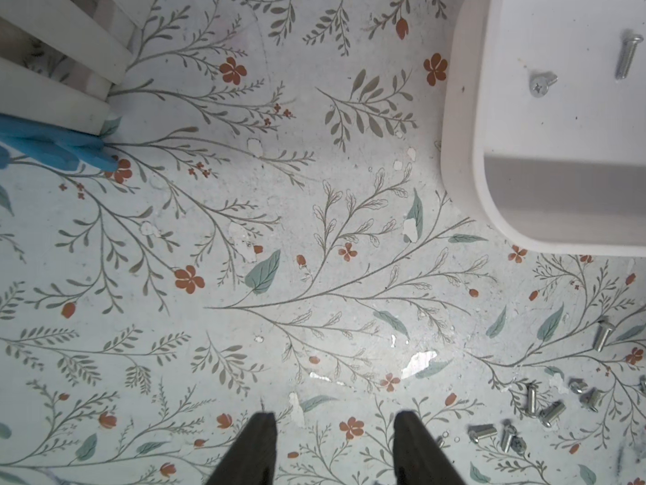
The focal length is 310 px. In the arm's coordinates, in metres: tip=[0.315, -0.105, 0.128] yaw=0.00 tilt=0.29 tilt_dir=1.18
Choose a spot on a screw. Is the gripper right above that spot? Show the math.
Screw: at (628, 47)
Going straight down, the gripper lands at: (323, 293)
Offset right in the image ≈ 0.200 m
Offset up in the image ≈ 0.152 m
Image right, in the arm's axes = (cos(yaw), sin(yaw)) = (cos(0.00), sin(0.00)) = (1.000, 0.000)
Image up, in the arm's axes = (-sin(yaw), cos(yaw)) = (0.000, 1.000)
Move = offset right * image right + offset up * image up = 0.200 * (1.000, 0.000) + 0.152 * (0.000, 1.000) = (0.200, 0.152) m
Target = tip + move = (0.315, -0.105) + (0.200, 0.152) = (0.515, 0.047) m
Length of the move = sqrt(0.200^2 + 0.152^2) = 0.251 m
Lined up (within 0.02 m)? 0.251 >= 0.02, so no
